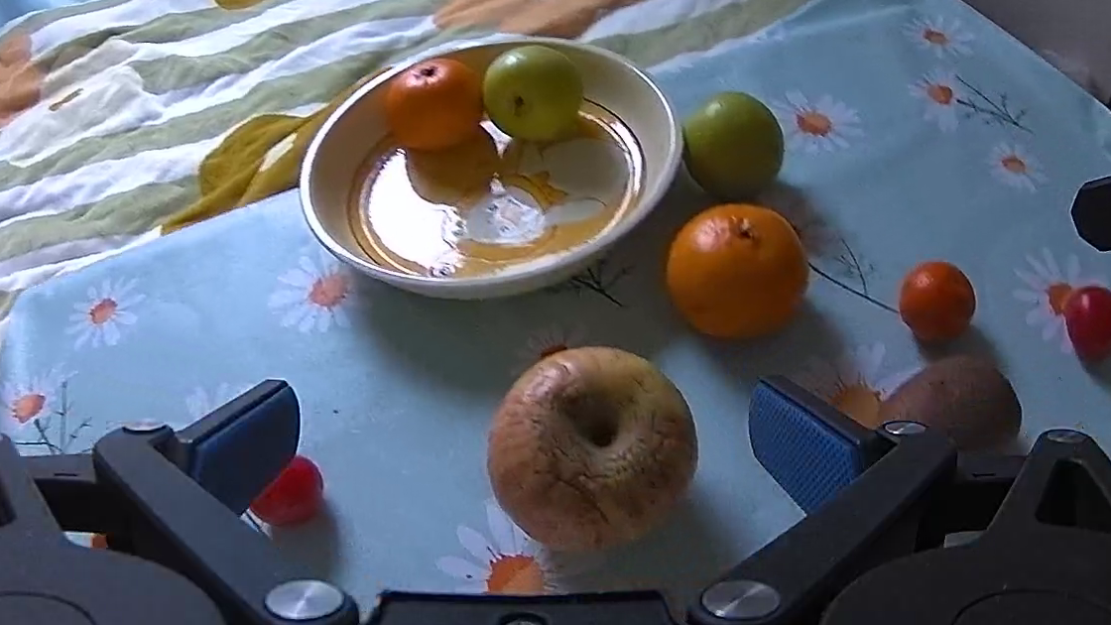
If this image were projected onto a thin translucent screen, which side of the kiwi would the orange fruit at (432, 105) seem to be on, left or right, to someone standing behind the screen?
Right
If a slot were cut just big enough for the yellowish apple to pass through lying flat, could the small tangerine at (936, 302) also pass through it?
Yes
If the kiwi were pushed straight away from the green fruit at (535, 90), which way would it move from the camera's view, left or right?
Right
Discarding the one that sits higher in the picture, which of the small tangerine at (936, 302) or the orange fruit at (432, 105) is kept?
The small tangerine
After a quarter turn counterclockwise, is the small tangerine at (936, 302) above or below the orange fruit at (432, 105)?
Above
For someone facing the lens head-on, which arm, right or left, would have to reach across their body to touch the cream bowl at (335, 217)?
Left
